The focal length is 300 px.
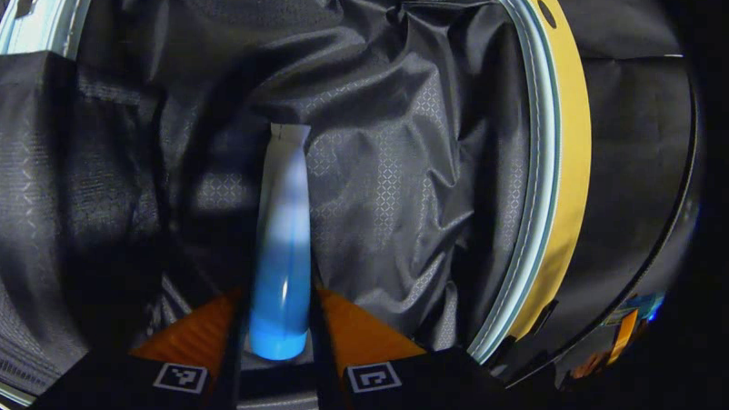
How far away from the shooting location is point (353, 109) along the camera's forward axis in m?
0.142

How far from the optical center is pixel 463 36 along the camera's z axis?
147 millimetres

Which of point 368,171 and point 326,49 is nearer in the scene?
point 326,49

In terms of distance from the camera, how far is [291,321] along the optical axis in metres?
0.119

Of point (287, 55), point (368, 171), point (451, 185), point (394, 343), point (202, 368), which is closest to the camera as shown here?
point (202, 368)

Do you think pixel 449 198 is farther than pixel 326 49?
Yes

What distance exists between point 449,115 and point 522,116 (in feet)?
0.157

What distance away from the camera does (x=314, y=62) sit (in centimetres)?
12.6

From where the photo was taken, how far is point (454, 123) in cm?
17.4

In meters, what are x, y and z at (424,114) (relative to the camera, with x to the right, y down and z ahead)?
(0.038, -0.059, 0.161)

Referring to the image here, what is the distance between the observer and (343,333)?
10.1cm

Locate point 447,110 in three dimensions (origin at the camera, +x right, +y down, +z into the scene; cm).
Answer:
(5.5, -6.4, 16.8)

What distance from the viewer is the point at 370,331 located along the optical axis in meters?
0.103

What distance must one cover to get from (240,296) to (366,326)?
0.198 ft

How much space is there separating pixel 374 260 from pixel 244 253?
0.254 feet

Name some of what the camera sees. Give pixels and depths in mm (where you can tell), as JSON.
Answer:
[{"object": "open suitcase", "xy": [544, 112]}, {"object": "blue-and-white tube", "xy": [283, 249], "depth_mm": 115}]

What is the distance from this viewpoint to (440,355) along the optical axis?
0.079m

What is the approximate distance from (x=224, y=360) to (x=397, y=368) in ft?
0.176
